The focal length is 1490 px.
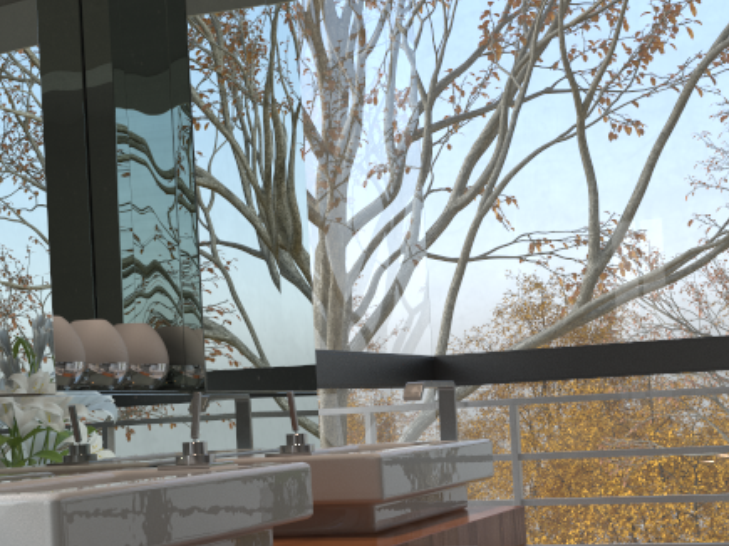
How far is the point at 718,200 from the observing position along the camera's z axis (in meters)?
6.16

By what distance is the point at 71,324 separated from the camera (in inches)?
104

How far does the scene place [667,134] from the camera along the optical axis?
16.1 meters

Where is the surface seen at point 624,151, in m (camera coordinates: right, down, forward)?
(1.09, -0.51, 6.49)

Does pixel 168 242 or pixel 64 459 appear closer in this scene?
pixel 64 459

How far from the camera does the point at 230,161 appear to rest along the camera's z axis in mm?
3034

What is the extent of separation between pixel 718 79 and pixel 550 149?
0.74 metres

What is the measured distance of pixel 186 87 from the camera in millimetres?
2892

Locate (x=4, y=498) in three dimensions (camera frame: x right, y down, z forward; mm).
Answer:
(-398, 249, 1604)

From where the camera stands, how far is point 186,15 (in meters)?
2.90

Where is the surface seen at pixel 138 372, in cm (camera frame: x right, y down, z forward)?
(-42, 18, 273)

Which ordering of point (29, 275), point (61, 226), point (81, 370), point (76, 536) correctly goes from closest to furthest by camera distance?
point (76, 536), point (29, 275), point (81, 370), point (61, 226)

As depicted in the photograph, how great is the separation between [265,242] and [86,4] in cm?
61

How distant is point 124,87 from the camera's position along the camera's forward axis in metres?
2.94

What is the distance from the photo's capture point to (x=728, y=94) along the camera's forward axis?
628cm

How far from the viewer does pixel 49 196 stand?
280cm

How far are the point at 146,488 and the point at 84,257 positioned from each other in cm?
121

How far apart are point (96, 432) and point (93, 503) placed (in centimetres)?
82

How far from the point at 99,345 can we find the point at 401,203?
3.69 m

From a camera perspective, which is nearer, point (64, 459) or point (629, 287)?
point (64, 459)

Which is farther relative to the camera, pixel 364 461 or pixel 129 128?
pixel 129 128

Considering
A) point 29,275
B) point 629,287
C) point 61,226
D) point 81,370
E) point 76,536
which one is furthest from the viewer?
point 629,287

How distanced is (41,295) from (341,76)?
44.2 feet
